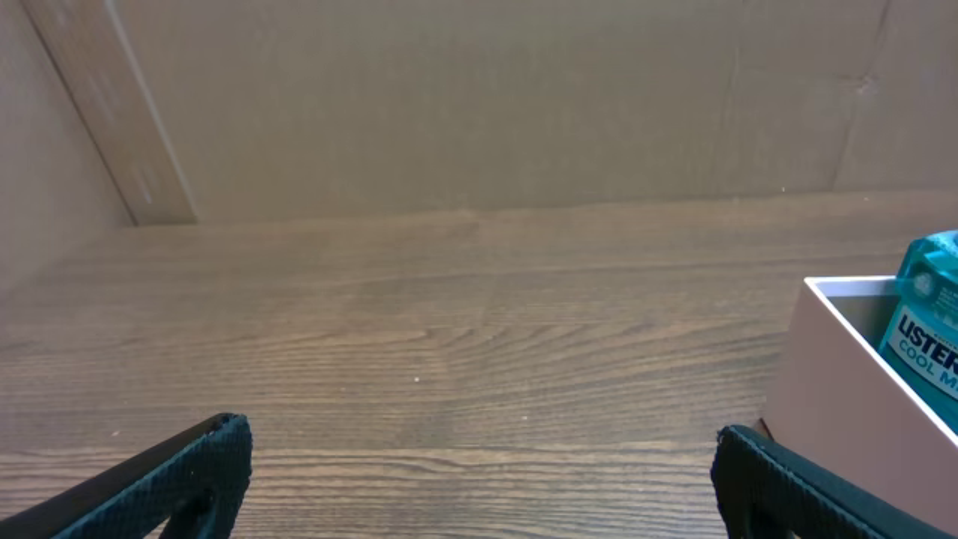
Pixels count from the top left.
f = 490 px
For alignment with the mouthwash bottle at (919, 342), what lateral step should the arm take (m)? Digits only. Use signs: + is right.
0.204
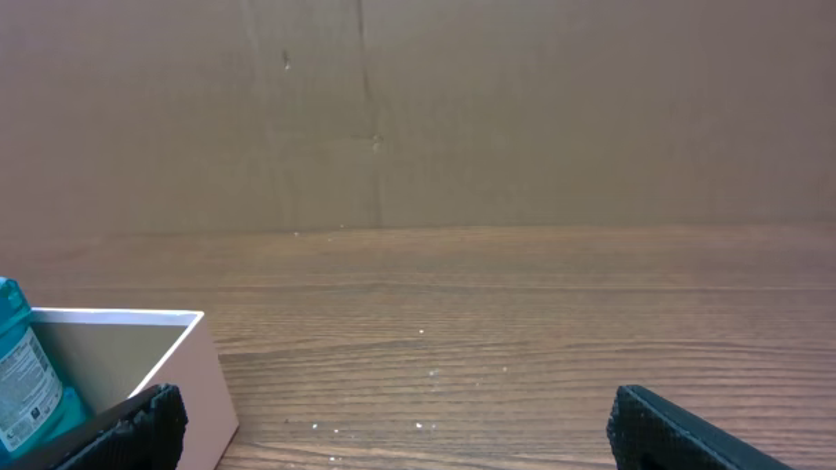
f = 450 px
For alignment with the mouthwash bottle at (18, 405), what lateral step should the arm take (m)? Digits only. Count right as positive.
-0.235
